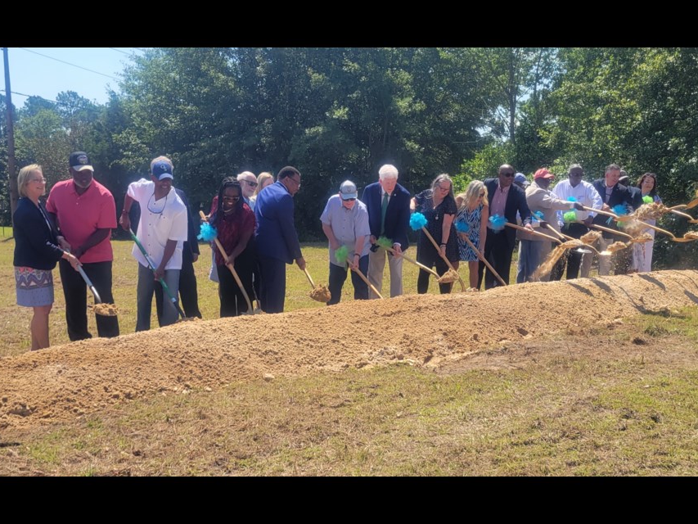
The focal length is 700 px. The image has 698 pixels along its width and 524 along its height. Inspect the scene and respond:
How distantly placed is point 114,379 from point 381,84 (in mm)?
24508

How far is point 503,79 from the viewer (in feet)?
127

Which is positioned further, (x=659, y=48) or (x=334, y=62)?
(x=334, y=62)

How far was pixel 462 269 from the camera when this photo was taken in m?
14.5

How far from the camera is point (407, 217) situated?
8341 millimetres

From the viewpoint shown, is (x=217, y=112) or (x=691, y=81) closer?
(x=691, y=81)

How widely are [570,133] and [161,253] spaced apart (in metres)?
18.6

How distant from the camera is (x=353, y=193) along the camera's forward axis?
25.4ft

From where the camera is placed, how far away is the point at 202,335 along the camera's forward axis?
5805 mm

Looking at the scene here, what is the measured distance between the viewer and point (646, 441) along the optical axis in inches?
164

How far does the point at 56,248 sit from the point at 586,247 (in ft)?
22.0

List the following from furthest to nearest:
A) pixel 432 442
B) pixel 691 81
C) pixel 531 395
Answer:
pixel 691 81
pixel 531 395
pixel 432 442

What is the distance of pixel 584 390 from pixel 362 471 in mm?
2175

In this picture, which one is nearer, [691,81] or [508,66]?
[691,81]

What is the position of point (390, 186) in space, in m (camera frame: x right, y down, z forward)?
(0.49, -0.88, 8.18)

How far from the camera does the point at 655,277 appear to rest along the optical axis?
9.17m

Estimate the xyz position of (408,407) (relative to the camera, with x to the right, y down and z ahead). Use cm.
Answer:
(42, 102, 492)

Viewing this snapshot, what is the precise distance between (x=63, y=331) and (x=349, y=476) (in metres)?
5.91

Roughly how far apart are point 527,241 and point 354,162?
20.2 m

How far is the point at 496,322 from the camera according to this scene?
7049mm

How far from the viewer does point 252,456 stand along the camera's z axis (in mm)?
4078

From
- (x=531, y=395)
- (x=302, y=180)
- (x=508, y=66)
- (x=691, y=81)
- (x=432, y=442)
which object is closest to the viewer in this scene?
(x=432, y=442)

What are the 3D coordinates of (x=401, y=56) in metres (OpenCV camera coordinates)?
(2.18, -8.56, 29.22)
